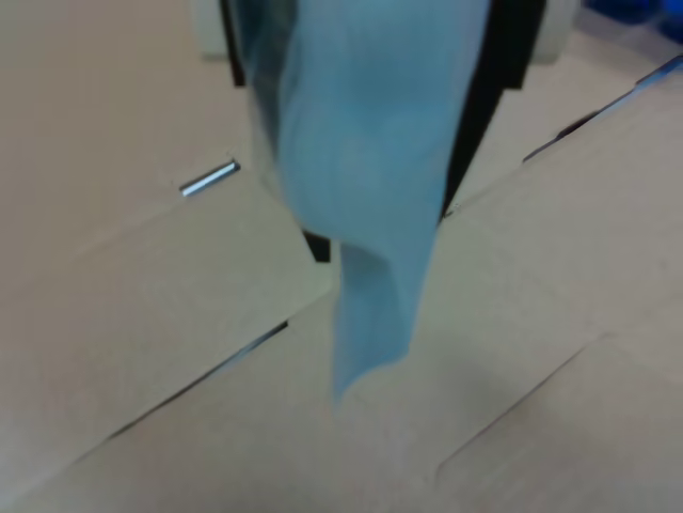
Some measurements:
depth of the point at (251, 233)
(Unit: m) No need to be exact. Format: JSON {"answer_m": 0.26}
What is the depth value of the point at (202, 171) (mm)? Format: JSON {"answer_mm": 281}
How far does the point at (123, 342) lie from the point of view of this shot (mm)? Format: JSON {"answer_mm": 226}
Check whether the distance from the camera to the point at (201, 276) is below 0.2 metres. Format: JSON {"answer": false}
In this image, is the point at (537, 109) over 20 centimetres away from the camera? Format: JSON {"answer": true}
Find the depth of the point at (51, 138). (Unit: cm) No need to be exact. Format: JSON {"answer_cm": 30}
